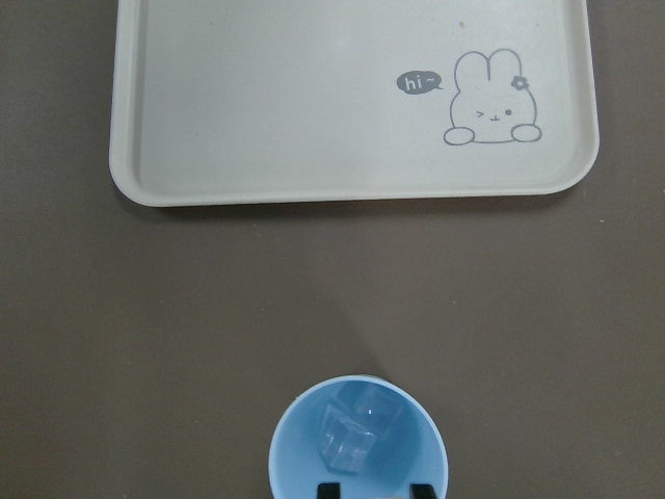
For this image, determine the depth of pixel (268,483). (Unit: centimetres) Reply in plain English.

The depth of pixel (268,483) is 28.8 cm.

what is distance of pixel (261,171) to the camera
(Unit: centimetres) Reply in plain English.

Pixel (261,171) is at a depth of 31.5 cm.

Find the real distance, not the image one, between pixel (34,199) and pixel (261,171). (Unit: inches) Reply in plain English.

Taking depth into account, pixel (34,199) and pixel (261,171) are 6.3 in apart.

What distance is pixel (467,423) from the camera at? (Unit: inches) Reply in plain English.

The estimated depth of pixel (467,423) from the camera is 11.1 in.

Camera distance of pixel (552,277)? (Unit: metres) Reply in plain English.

In camera coordinates, pixel (552,277) has a depth of 0.288 m.

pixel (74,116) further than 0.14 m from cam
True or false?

True.

